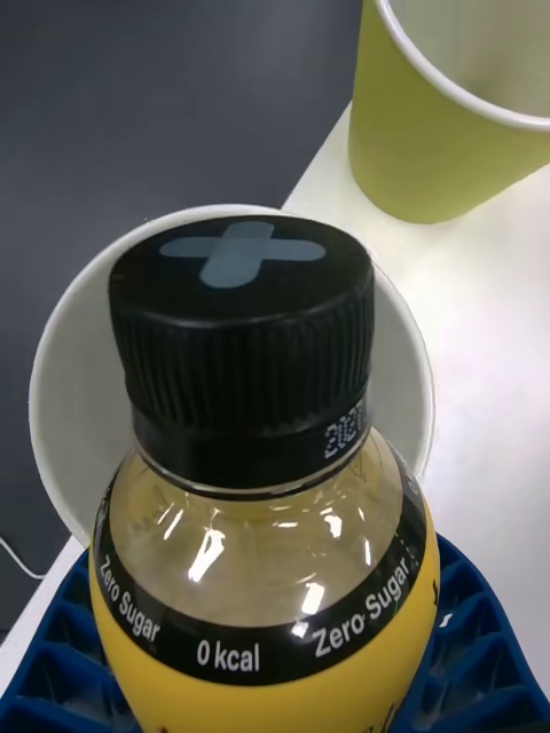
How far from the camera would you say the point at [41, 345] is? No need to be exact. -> 0.23 m
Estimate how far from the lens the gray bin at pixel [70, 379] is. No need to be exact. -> 0.25 m
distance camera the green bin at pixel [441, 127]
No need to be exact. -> 0.26 m
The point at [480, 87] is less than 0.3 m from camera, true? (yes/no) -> No
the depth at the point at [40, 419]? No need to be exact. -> 0.23 m
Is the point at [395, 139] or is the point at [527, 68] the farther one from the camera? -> The point at [527, 68]
